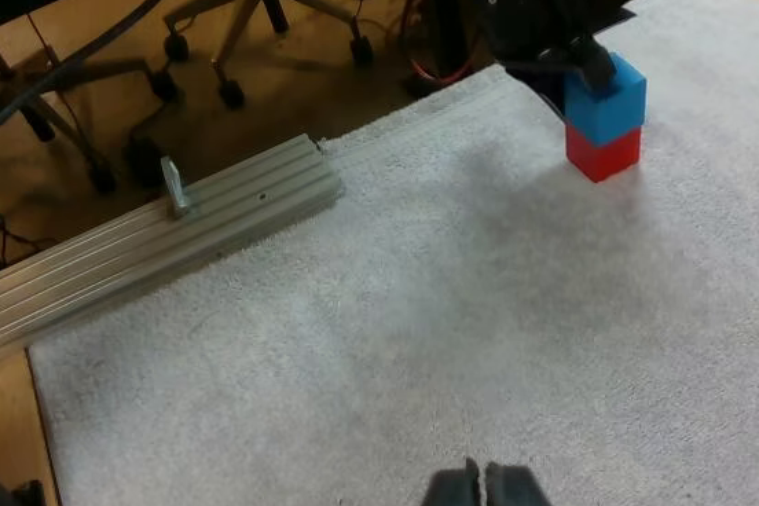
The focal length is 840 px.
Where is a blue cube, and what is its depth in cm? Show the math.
Position in the image: (604, 114)
Opposite edges: (567, 119), (645, 81)
Size in the image = sqrt((645 - 567)^2 + (119 - 81)^2) = 87 px
Actual size: about 5.8 cm
Depth = focal length * actual size / size in the image = 840 * 5.8 / 87 = 56.0 cm
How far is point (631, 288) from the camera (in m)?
0.528
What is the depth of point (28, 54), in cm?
234.6
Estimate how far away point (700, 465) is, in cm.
43.9
